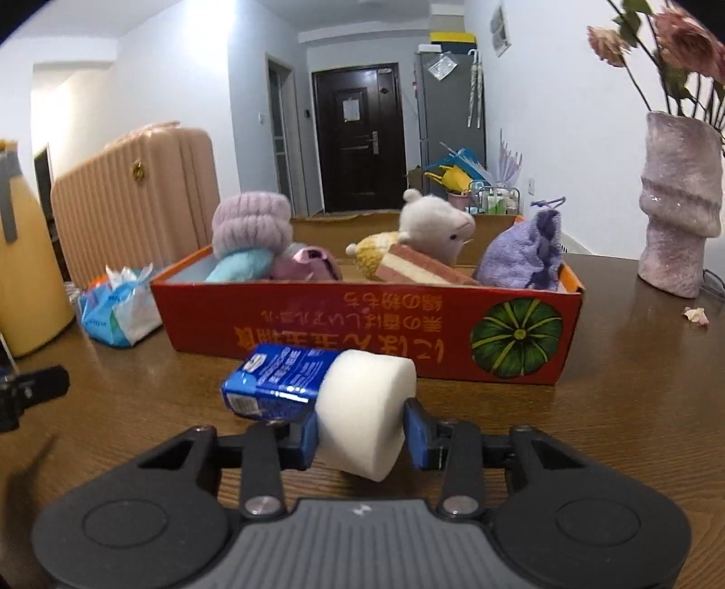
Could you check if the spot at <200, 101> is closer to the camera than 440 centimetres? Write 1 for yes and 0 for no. 1
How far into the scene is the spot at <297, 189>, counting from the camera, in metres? I'd estimate 3.741 metres.
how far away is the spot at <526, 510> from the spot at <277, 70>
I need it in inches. Somewhere around 166.2 inches.
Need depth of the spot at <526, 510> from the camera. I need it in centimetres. The camera is 5.1 centimetres from the spot at <526, 510>.
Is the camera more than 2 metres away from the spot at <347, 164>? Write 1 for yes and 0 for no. 1
